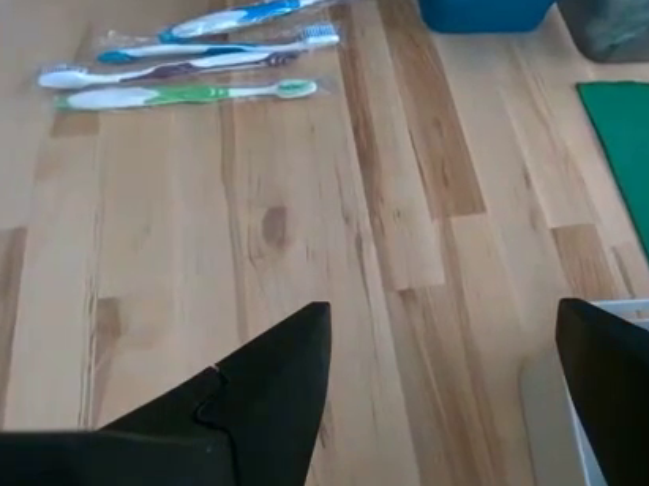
pixel (597, 422) compared to pixel (332, 141), nearer	pixel (597, 422)
which nearer pixel (640, 49) vs pixel (324, 482)	pixel (324, 482)
excess range of pixel (588, 63) relative to pixel (536, 366)	4 inches
pixel (84, 190) camera range	15 inches
true distance pixel (324, 482) to pixel (536, 366)	6 inches
